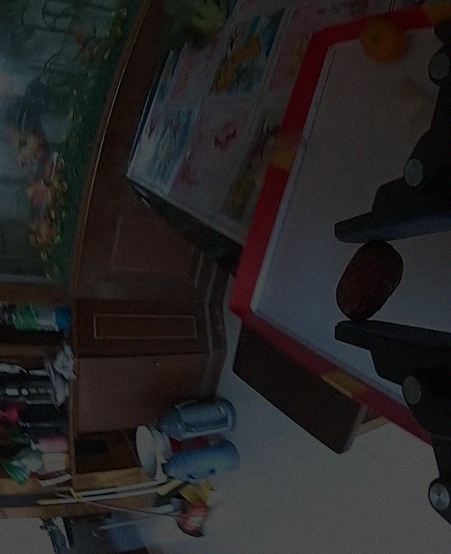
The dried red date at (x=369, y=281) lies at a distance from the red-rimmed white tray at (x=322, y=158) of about 18.4 cm.
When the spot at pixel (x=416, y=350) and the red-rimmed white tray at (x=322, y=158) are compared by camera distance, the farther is the red-rimmed white tray at (x=322, y=158).
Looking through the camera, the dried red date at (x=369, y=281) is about 10.6 cm away.
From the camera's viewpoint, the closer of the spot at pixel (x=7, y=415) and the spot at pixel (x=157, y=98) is the spot at pixel (x=157, y=98).
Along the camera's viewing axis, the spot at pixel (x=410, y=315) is 18.6 cm out.
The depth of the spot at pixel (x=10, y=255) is 125.0 cm.
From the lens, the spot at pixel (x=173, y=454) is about 143.1 cm away.
